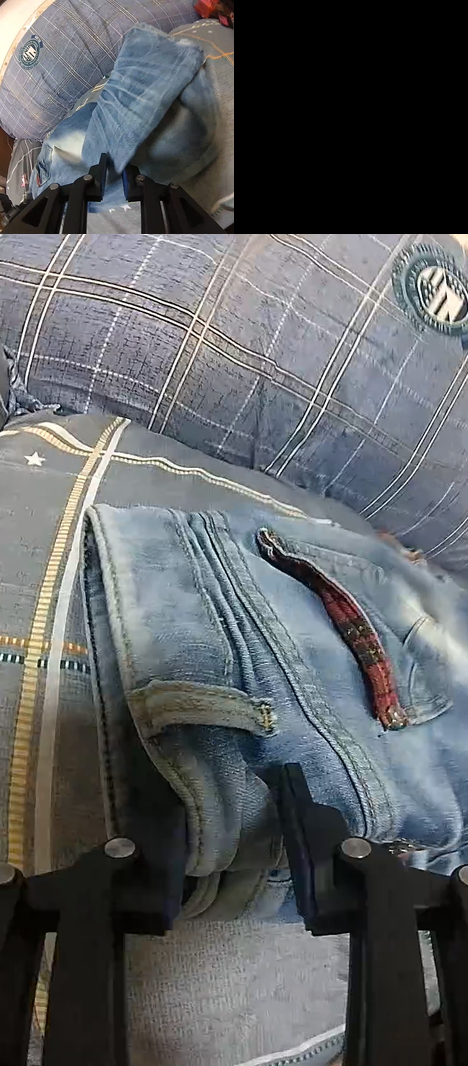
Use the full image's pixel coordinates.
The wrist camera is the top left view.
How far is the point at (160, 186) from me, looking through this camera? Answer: The point at (160, 186) lies at roughly 6.4 centimeters from the camera.
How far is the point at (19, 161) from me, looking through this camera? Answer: The point at (19, 161) lies at roughly 38.8 centimeters from the camera.
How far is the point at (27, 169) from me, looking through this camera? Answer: The point at (27, 169) lies at roughly 35.9 centimeters from the camera.
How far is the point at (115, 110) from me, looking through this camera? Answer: The point at (115, 110) lies at roughly 12.4 centimeters from the camera.
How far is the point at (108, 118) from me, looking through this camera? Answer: The point at (108, 118) lies at roughly 12.9 centimeters from the camera.
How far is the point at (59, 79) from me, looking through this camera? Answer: The point at (59, 79) lies at roughly 38.0 centimeters from the camera.
